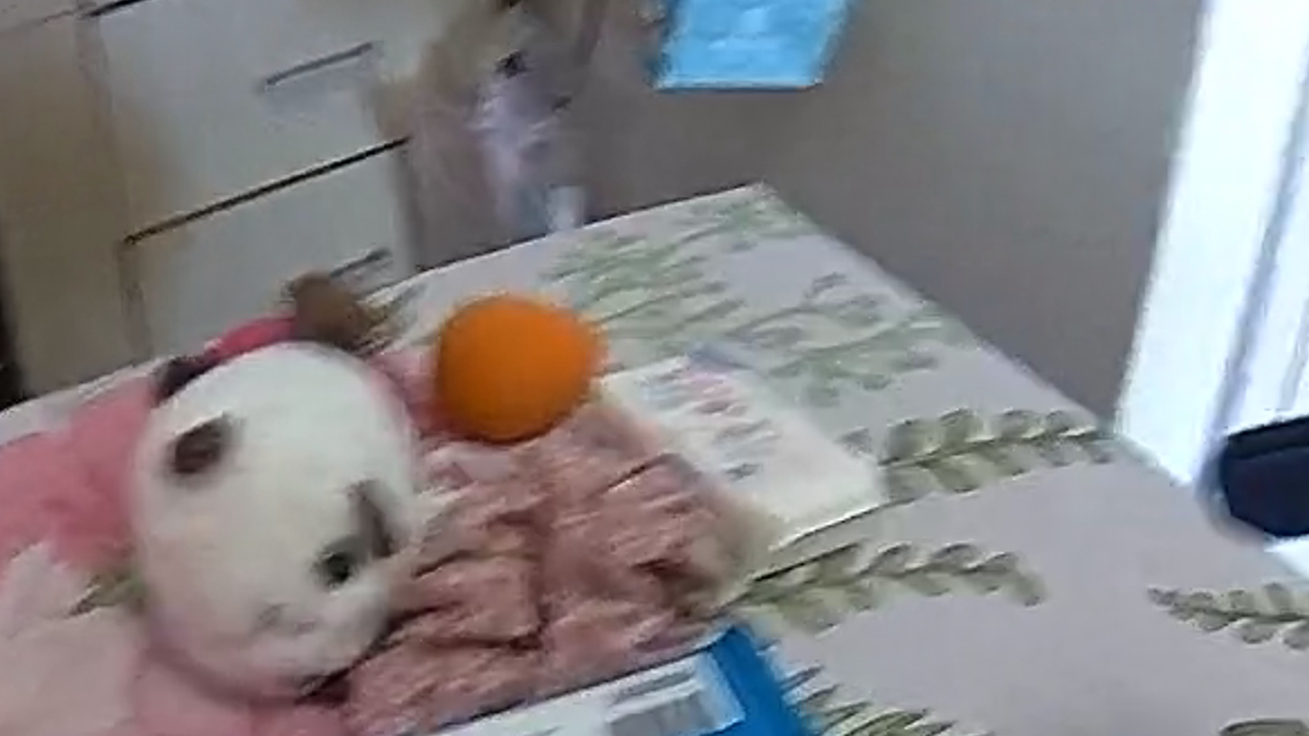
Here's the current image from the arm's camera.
If the arm adds an item to the right end of the row formed by the orange plush @ column 513, row 366 and the white round plush @ column 277, row 535, which one does it go next to, the orange plush @ column 513, row 366 or the white round plush @ column 277, row 535? Return JSON.
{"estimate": "the orange plush"}
Would the white round plush @ column 277, row 535 be right of centre in a horizontally flipped copy of this image? Return JSON.
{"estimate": "yes"}
